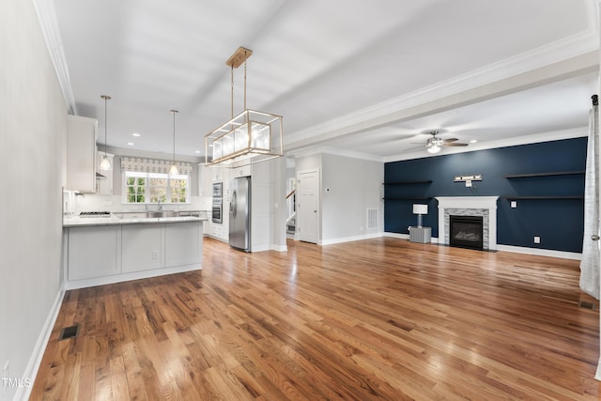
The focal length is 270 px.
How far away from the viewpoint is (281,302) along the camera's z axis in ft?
10.4

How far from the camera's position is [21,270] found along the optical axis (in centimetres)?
168

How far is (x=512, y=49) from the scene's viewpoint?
2627 mm

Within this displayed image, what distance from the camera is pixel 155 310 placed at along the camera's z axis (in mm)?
2947

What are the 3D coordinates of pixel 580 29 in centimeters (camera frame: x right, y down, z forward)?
(242, -147, 233)

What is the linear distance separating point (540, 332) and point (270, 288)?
9.39ft

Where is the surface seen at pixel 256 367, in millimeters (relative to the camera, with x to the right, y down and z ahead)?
(-314, 1203, 1947)

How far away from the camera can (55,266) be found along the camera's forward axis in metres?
2.98

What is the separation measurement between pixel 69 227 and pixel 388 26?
4382 millimetres

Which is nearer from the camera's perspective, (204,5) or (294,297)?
(204,5)

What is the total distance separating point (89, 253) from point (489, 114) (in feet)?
21.3

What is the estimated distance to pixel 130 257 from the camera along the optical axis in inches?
159

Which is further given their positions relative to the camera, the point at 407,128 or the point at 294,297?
the point at 407,128

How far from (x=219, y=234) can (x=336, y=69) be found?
6.11 meters

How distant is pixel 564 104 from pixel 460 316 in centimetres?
376

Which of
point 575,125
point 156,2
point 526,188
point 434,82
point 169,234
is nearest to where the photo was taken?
point 156,2

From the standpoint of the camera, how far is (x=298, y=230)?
26.7ft

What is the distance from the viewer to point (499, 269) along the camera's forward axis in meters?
4.74

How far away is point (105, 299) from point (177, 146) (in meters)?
4.74

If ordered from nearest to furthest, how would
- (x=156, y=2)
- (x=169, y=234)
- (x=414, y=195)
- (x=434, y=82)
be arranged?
(x=156, y=2) < (x=434, y=82) < (x=169, y=234) < (x=414, y=195)

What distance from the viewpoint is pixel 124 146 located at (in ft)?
24.0

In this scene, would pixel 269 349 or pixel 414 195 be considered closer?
pixel 269 349

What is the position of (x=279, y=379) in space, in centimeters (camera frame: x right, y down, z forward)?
(-14, 120, 182)
